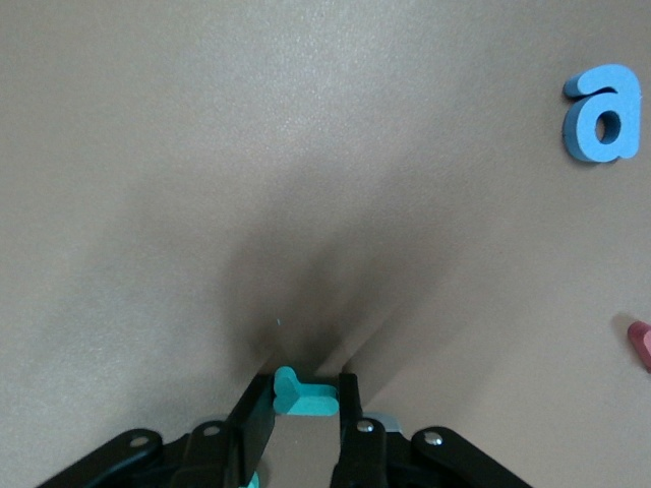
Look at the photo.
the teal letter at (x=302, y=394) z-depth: 15cm
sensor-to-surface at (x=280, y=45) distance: 13cm
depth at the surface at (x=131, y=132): 13cm
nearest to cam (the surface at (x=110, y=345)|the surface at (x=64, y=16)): the surface at (x=64, y=16)
